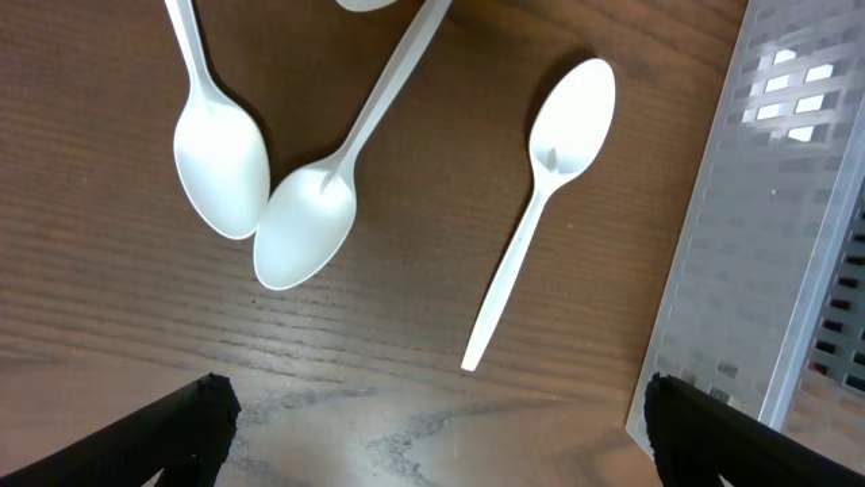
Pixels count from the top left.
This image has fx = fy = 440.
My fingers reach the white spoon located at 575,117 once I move 70 millimeters right, 33 millimeters up and 153 millimeters forward.
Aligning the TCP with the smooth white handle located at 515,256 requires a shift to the right.
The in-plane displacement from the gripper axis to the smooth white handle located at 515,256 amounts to 42 millimeters right and 36 millimeters down.
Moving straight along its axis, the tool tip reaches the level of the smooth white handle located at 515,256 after 134 millimeters.
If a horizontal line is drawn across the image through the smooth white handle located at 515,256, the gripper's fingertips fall below it.
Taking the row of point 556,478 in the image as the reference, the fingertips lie above it.
